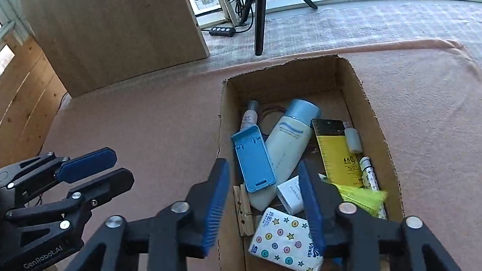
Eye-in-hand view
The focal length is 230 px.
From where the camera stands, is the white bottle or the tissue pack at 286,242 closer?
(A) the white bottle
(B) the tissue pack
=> B
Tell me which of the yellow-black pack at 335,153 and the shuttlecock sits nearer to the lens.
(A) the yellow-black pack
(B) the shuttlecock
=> B
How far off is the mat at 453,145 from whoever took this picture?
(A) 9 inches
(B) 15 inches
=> A
